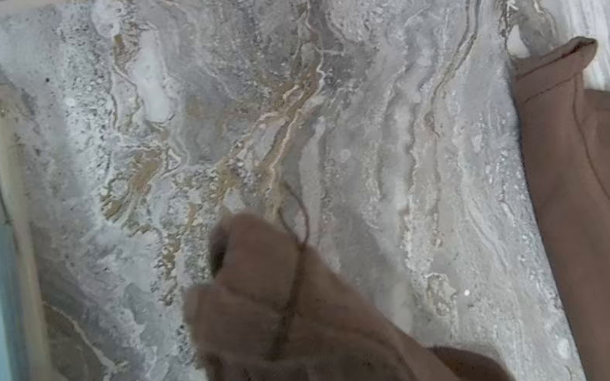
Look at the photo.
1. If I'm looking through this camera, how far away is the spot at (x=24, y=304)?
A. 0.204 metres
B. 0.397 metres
A
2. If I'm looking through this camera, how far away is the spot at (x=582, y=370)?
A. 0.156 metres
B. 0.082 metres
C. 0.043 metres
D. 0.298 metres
D
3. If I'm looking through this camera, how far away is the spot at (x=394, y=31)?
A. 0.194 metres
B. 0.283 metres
B
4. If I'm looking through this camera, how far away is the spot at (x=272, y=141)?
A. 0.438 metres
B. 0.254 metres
B
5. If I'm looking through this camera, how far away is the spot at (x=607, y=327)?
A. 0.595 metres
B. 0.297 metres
B
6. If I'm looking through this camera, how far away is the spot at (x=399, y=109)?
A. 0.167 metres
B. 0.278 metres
B
